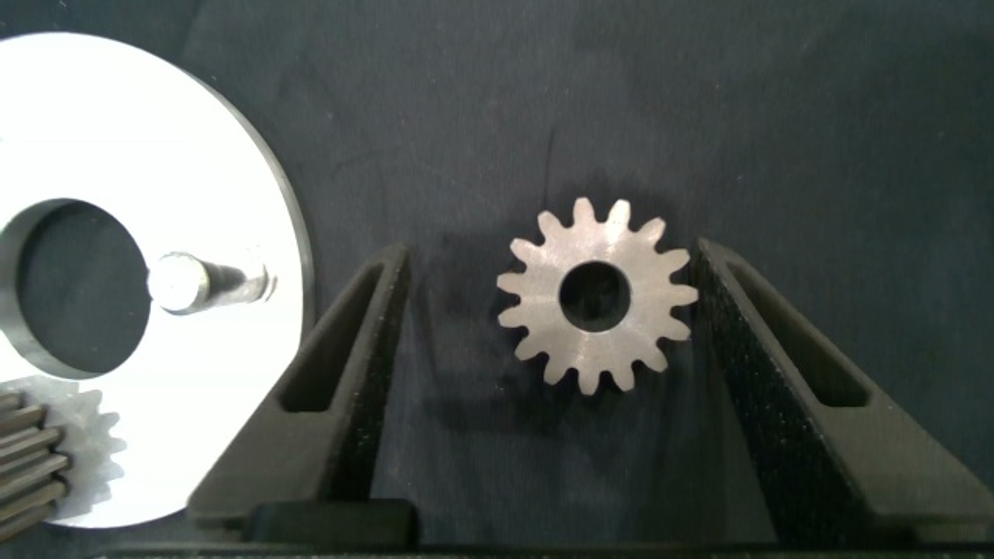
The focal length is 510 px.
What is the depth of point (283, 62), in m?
0.135
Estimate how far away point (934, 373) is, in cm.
12.3
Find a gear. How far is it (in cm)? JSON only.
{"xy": [595, 289], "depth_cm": 12.9}
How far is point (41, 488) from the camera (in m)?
0.139
